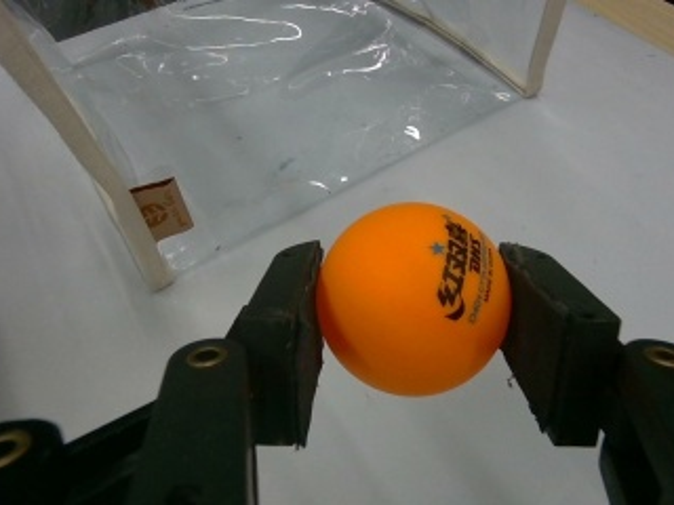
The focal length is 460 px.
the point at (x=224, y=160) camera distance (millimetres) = 266
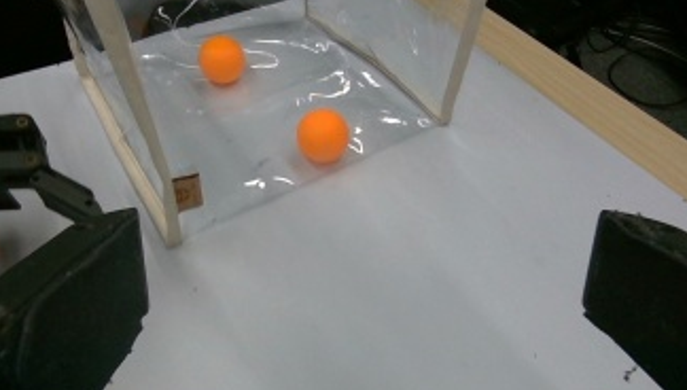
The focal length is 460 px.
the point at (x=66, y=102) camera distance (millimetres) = 382
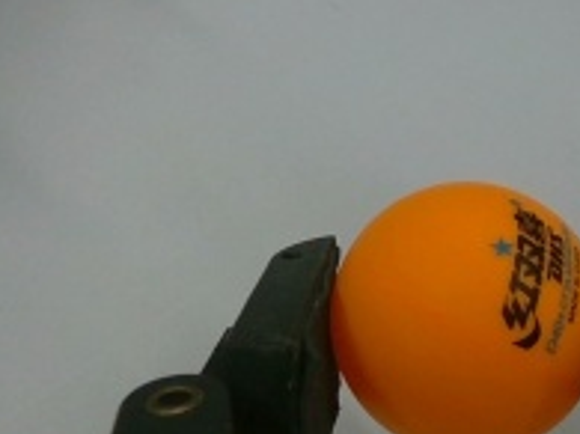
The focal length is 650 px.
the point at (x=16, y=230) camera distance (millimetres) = 196
